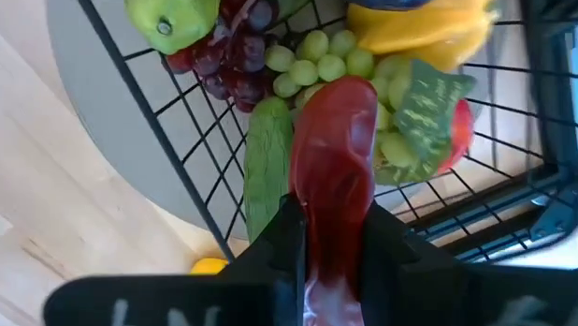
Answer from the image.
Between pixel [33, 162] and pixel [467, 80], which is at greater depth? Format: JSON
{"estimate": "pixel [33, 162]"}
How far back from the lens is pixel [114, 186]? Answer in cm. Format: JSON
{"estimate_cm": 30.0}
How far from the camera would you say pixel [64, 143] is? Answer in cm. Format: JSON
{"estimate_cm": 27.9}
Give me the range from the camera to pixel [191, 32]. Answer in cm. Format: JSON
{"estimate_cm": 14.4}
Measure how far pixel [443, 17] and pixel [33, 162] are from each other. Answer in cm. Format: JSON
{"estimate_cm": 36.0}
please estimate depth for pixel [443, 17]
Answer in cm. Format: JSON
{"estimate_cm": 17.0}
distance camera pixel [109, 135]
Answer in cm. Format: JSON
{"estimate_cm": 27.8}
